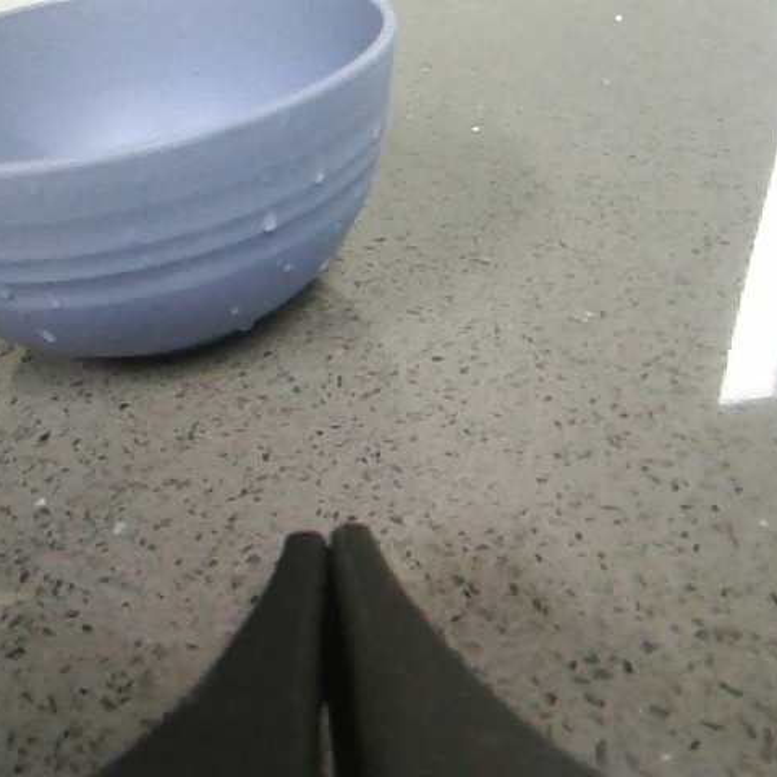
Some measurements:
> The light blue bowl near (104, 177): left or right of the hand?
left
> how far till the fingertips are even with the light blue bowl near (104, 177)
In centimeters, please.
5.4
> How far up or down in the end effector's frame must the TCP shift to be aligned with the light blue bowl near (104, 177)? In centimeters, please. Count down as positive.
-5.3
